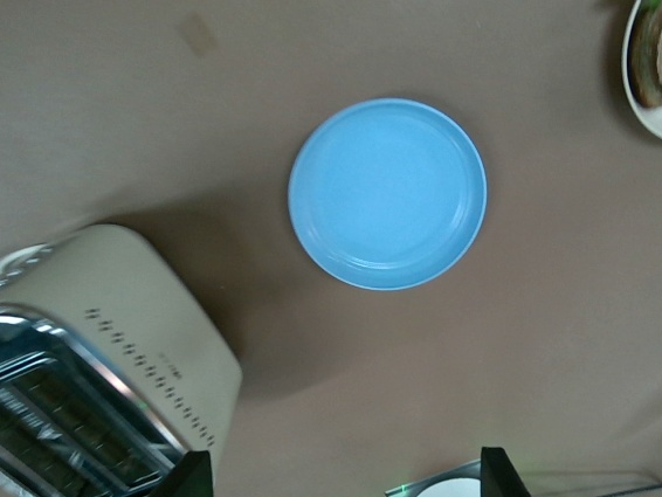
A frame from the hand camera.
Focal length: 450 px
The blue plate has a width of twenty centimetres.
